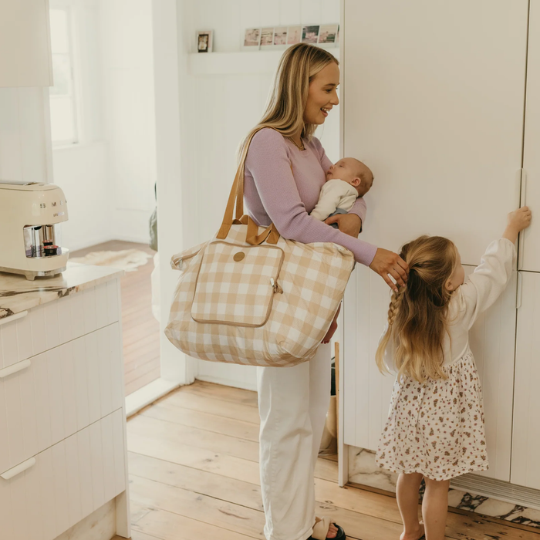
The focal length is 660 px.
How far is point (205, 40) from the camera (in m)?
3.01
